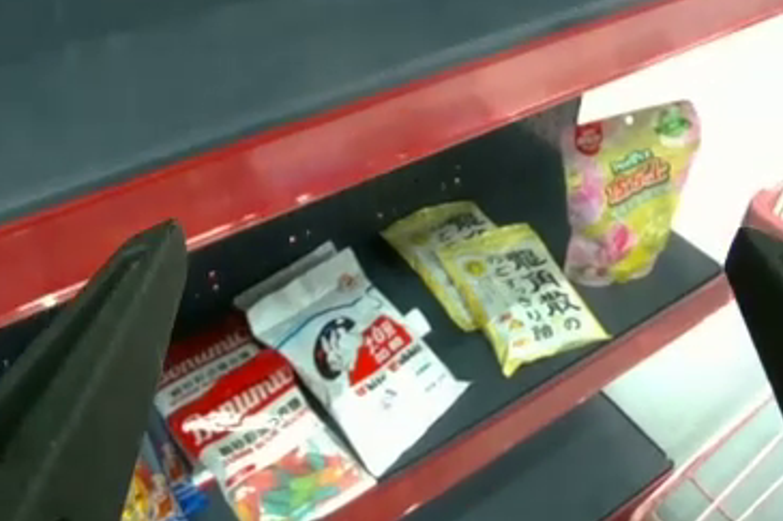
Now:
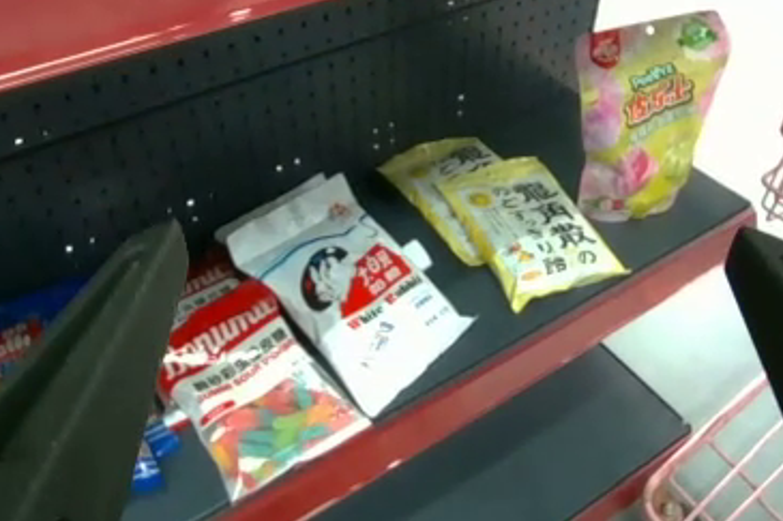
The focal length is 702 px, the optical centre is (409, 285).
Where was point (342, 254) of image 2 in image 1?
[350, 324]
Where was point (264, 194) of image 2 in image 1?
[279, 260]
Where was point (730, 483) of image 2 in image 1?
[709, 517]
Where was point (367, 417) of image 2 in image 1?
[373, 476]
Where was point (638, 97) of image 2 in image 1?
[618, 179]
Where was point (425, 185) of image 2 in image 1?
[425, 252]
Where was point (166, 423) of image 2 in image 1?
[194, 482]
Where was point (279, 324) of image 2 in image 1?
[295, 394]
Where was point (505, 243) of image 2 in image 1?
[497, 311]
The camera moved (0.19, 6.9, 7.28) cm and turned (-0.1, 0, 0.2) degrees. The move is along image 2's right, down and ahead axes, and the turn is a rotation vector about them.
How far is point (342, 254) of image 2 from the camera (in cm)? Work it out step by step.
Match in image 1: (350, 324)
Lens distortion: small
Corrected for the turn = (350, 324) rotated by (0.1, 0, -0.2) degrees = (350, 323)
Parallax in y = 323 − 254 = 69 px
Pixels from centre = 323 − 285 = 38 px
Depth = (focal length × move down − pixels from centre × move ahead) ÷ parallax = (702 × 6.9 − 38 × 7.28) ÷ 69 = (4843.8 − 276.64) ÷ 69 = 4567.16 ÷ 69 = 66.2 cm
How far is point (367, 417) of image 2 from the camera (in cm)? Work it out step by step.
Match in image 1: (373, 476)
Lens distortion: small
Corrected for the turn = (373, 476) rotated by (0.1, 0, -0.2) degrees = (374, 475)
Parallax in y = 475 − 417 = 58 px
Pixels from centre = 475 − 285 = 190 px
Depth = (focal length × move down − pixels from centre × move ahead) ÷ parallax = (702 × 6.9 − 190 × 7.28) ÷ 58 = (4843.8 − 1383.2) ÷ 58 = 3460.6 ÷ 58 = 59.7 cm
